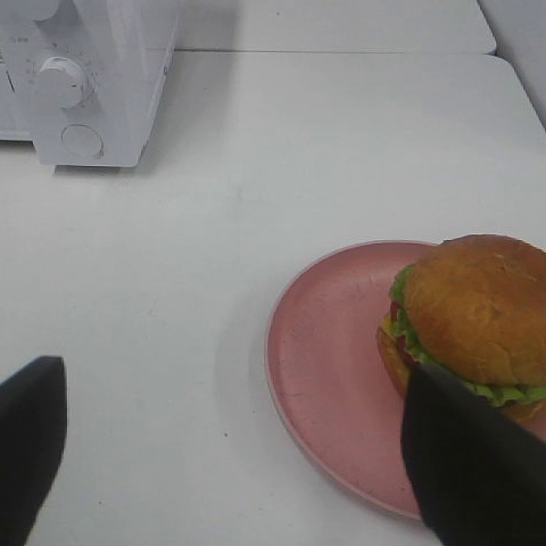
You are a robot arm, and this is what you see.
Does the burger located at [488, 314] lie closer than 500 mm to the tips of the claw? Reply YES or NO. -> YES
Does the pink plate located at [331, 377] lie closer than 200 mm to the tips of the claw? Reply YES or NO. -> NO
